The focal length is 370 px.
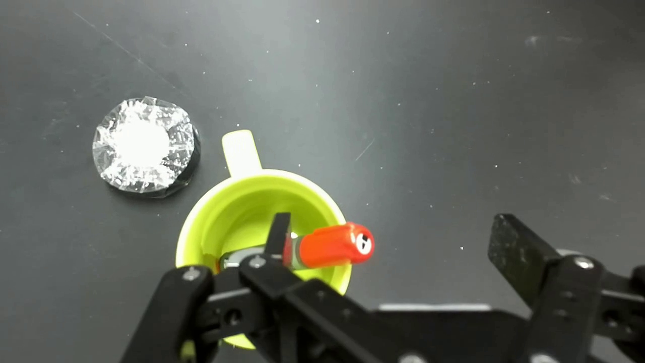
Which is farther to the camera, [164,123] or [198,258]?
[164,123]

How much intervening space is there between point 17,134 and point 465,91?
356 millimetres

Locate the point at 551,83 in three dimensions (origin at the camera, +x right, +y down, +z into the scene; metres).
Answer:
(0.199, -0.088, 0.324)

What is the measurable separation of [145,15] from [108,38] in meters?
0.035

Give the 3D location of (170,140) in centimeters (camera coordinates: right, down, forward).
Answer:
(-11.0, -3.1, 26.5)

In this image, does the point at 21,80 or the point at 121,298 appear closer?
the point at 121,298

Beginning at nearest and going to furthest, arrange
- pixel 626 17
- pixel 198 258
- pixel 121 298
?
pixel 198 258, pixel 121 298, pixel 626 17

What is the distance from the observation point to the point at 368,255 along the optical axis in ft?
0.541

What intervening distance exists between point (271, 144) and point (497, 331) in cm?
23.1

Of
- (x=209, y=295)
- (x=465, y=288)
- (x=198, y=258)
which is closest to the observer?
(x=209, y=295)

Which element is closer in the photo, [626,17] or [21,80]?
[21,80]

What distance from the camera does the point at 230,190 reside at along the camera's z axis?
0.631 ft

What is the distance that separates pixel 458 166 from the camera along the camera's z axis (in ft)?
0.992

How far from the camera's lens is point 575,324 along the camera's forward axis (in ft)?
0.267

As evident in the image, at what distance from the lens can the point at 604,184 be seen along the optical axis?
309 millimetres

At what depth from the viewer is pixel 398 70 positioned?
12.41 inches

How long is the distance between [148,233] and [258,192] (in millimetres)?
116

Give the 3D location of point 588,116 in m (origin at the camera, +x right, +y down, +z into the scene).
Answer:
(0.229, -0.058, 0.321)

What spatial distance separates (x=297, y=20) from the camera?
1.041 feet

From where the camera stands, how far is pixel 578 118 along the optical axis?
12.58 inches

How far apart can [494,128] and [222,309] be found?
0.278m

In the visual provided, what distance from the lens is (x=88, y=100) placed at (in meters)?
0.288

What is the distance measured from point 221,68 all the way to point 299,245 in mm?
186
